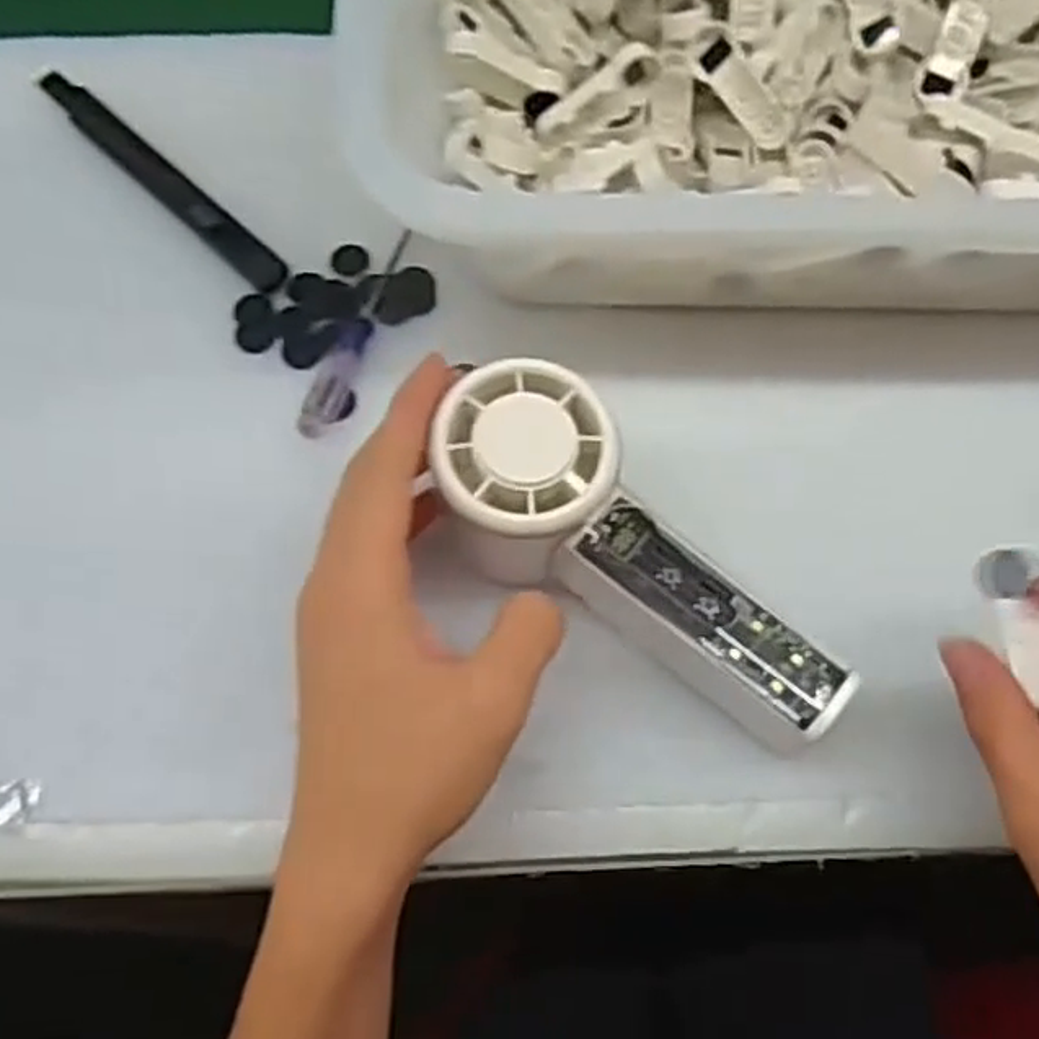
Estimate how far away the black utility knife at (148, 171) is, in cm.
40.7
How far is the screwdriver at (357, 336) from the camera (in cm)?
38.7
